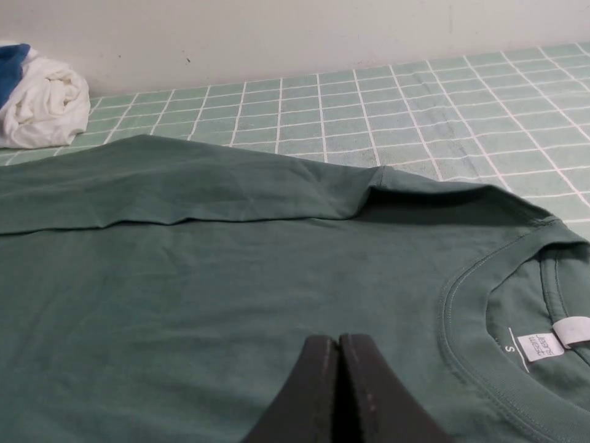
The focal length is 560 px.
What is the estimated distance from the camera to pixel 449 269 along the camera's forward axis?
374 millimetres

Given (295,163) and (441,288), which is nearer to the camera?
(441,288)

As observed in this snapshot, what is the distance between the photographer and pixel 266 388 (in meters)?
0.30

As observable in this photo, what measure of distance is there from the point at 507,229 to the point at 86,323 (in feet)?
0.98

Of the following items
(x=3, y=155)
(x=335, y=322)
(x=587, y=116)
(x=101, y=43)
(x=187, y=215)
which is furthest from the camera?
(x=101, y=43)

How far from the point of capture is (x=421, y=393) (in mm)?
288

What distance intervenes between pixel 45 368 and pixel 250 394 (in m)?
0.13

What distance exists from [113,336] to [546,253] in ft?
0.95

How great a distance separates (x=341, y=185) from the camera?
1.580 feet

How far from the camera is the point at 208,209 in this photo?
18.87 inches

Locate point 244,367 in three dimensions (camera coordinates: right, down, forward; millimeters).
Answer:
(-29, 84, 320)

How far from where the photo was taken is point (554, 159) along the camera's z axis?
1.590 ft

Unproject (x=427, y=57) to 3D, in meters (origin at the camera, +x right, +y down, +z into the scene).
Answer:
(0.180, -0.223, 0.757)

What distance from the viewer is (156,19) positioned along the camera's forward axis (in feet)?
2.39

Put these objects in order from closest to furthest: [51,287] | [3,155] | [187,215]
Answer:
[51,287] → [187,215] → [3,155]

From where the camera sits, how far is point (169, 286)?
39.4cm

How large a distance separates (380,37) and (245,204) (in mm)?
383

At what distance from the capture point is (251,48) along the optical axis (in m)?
0.75

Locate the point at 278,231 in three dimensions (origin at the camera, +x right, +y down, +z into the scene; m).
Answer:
(-0.013, 0.008, 0.440)

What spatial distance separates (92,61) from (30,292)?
1.492 feet

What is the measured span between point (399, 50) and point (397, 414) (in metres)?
0.73

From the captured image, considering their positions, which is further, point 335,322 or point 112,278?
point 112,278

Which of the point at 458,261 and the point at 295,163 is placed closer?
the point at 458,261
